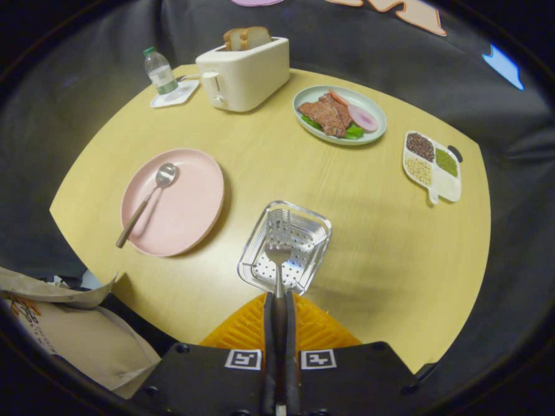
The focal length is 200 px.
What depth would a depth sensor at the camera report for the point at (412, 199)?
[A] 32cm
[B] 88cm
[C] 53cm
[A]
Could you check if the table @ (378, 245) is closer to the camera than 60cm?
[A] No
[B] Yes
[B]
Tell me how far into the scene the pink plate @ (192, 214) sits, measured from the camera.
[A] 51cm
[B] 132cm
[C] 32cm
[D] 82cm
[C]
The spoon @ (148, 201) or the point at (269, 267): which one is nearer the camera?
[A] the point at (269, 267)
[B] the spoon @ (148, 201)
[A]
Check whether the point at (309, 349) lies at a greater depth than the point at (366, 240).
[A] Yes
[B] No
[B]
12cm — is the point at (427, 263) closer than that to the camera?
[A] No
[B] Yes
[A]
